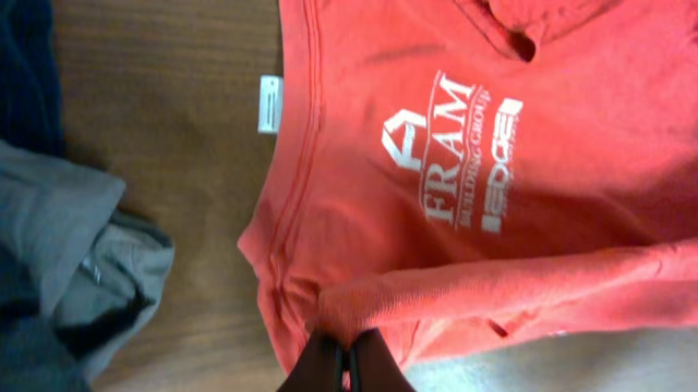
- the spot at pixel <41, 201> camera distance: 15 cm
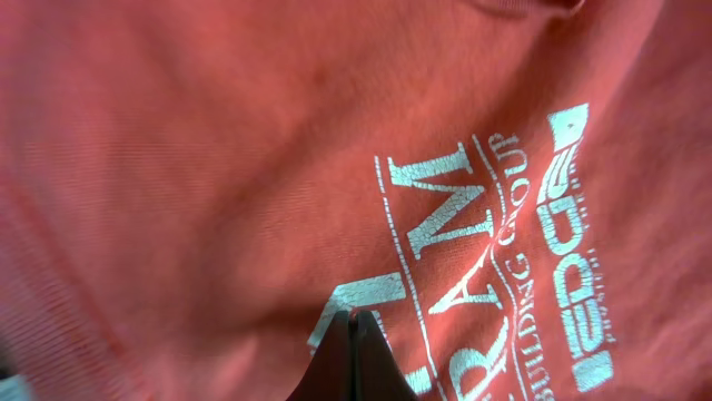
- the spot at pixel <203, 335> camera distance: 10 cm
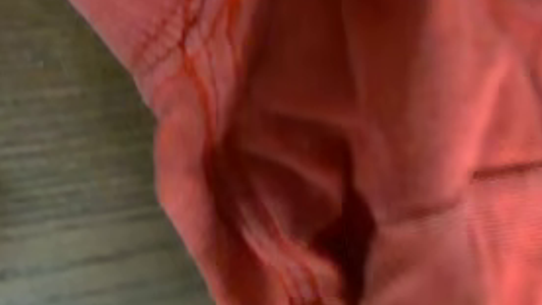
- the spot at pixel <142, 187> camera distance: 12 cm
